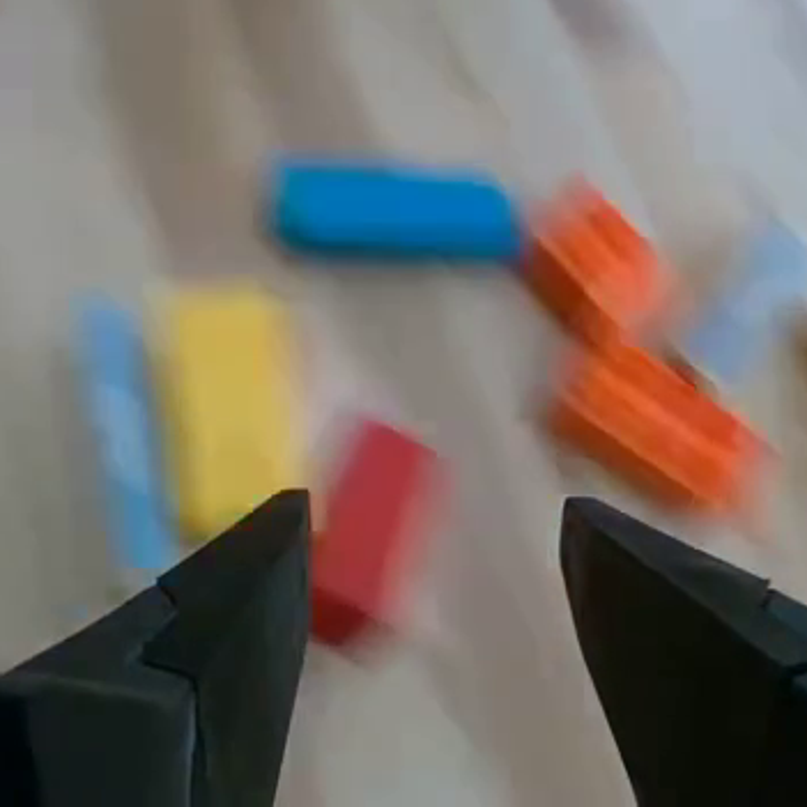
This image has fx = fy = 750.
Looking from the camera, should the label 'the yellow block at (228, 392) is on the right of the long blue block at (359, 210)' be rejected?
yes
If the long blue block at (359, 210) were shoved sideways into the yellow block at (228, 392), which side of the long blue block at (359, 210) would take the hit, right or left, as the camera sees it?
left
